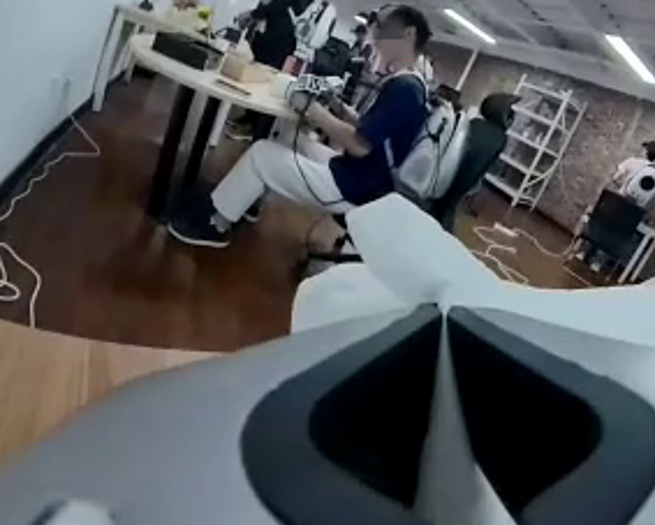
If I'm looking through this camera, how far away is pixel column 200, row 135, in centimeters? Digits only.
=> 185
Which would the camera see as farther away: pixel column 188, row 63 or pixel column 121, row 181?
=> pixel column 121, row 181
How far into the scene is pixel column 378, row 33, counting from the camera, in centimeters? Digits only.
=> 121
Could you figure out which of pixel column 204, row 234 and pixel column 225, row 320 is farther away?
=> pixel column 204, row 234
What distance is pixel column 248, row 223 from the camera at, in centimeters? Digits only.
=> 197
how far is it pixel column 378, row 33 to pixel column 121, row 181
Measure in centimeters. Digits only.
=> 149
